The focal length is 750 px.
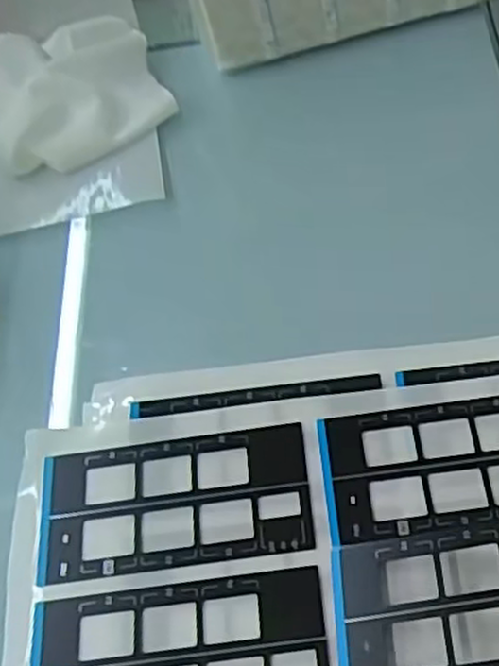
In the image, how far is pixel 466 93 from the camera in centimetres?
51.3

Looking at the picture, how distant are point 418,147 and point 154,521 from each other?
1.248 feet

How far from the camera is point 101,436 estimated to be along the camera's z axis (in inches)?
10.54

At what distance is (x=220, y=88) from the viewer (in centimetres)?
48.4

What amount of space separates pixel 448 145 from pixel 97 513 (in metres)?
0.398

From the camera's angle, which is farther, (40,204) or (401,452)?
(40,204)

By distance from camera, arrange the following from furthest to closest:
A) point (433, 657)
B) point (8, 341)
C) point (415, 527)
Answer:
point (8, 341)
point (415, 527)
point (433, 657)

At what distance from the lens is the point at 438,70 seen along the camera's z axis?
19.51 inches

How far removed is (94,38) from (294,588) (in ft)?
1.158

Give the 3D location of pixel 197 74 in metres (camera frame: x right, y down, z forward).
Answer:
(-0.031, -0.157, 0.484)

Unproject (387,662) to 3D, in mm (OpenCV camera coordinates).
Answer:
(39, 95, 205)

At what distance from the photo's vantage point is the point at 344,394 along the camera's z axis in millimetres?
262

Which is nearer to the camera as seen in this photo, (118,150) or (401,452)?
(401,452)

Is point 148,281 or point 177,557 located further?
point 148,281

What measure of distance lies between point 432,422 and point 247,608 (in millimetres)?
88

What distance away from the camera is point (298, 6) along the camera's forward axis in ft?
1.435

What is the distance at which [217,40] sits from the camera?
0.445m

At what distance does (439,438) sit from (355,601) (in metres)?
0.063

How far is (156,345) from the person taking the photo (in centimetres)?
57.1

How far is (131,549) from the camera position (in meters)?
0.242

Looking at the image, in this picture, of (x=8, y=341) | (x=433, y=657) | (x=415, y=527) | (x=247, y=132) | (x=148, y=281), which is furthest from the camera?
(x=148, y=281)

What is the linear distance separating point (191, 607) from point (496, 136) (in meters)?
0.428

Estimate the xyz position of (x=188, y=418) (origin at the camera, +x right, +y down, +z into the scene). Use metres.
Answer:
(-0.021, 0.031, 0.266)
